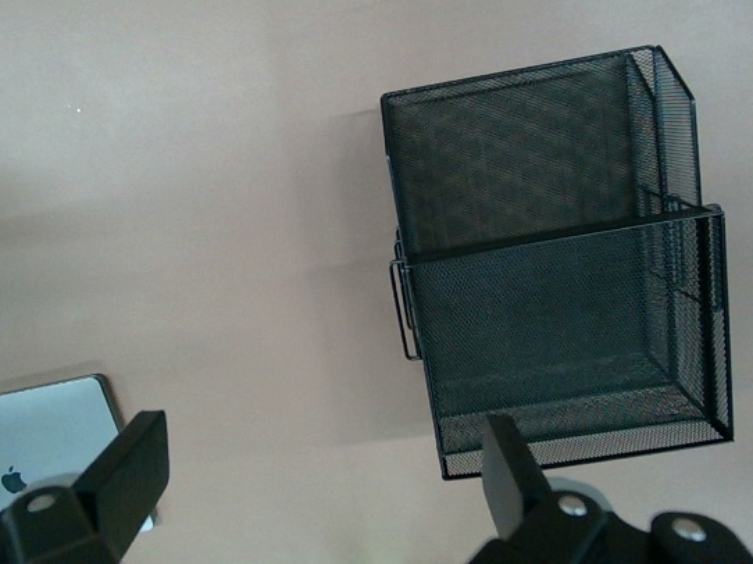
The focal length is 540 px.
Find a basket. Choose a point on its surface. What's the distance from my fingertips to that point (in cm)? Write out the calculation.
Where the fingertips would meet: pixel (330, 428), depth: about 16.4 cm
Basket: pixel (559, 268), depth: about 57.4 cm
Forward = object depth - fingertip depth = 57.4 - 16.4 = 41.0 cm
Right of the fingertips: about 21.7 cm
Down from the fingertips: about -2.1 cm
Distance = sqrt(forward^2 + right^2 + down^2) = sqrt(41.0^2 + 21.7^2 + (-2.1)^2) = 46.4 cm
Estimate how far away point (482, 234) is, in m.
0.571
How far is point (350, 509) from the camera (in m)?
0.651
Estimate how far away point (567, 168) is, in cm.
55.2
